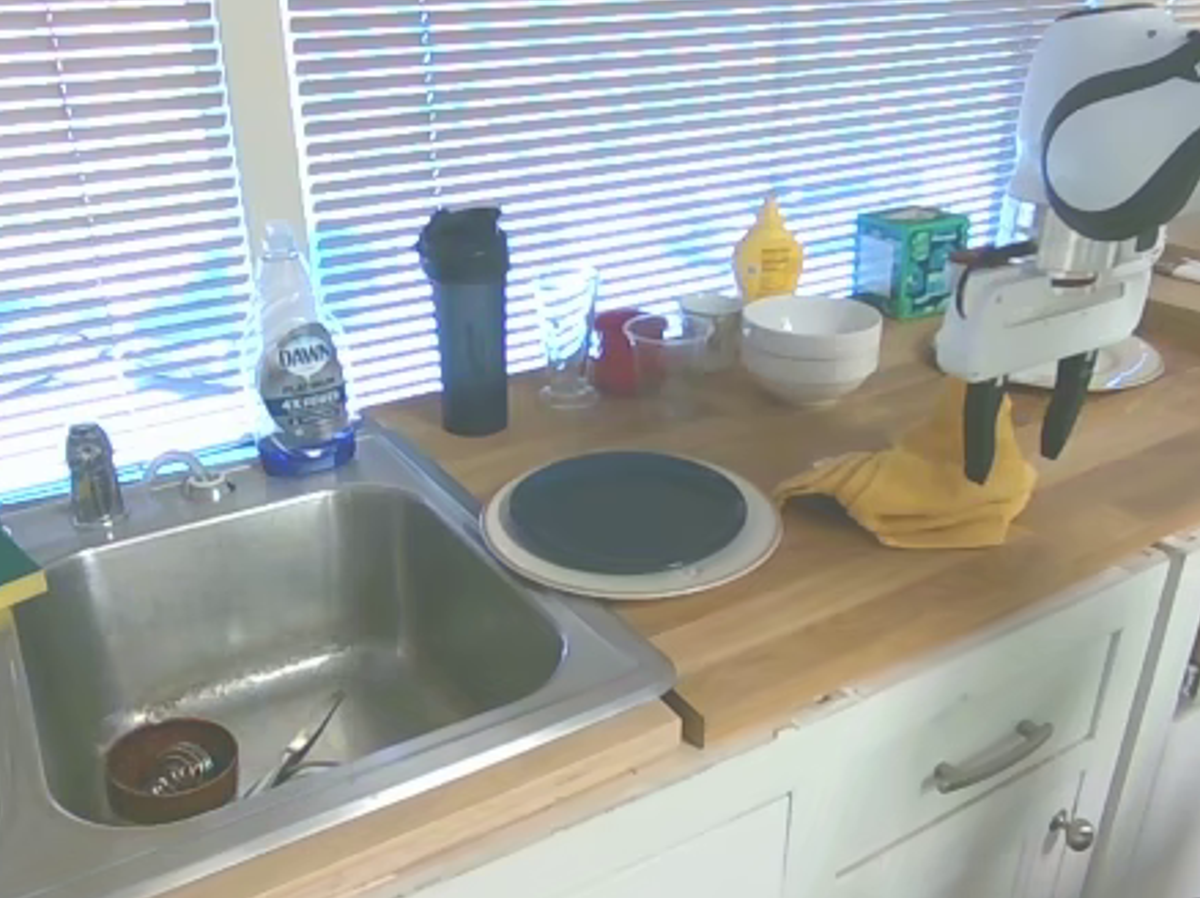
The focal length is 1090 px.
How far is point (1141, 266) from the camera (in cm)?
84.4
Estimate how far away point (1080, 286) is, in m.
0.806
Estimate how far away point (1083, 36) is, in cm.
73.1
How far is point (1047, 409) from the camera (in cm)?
91.0
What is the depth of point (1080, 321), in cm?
84.3
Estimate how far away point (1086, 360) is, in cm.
87.8
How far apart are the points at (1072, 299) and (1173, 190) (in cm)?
20.5
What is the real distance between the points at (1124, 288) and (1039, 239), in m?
0.126
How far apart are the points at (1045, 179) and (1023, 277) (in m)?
0.122
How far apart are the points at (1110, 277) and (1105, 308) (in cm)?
2.5
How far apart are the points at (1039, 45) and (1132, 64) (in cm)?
6.4
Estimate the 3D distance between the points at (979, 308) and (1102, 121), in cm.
16.6
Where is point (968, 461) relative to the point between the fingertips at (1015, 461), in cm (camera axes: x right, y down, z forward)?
-4.6, 0.0, -1.9
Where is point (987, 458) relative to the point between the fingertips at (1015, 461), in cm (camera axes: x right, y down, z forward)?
-3.9, -0.2, -3.9
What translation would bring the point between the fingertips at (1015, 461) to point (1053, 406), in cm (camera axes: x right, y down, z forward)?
3.3, -4.5, 0.3
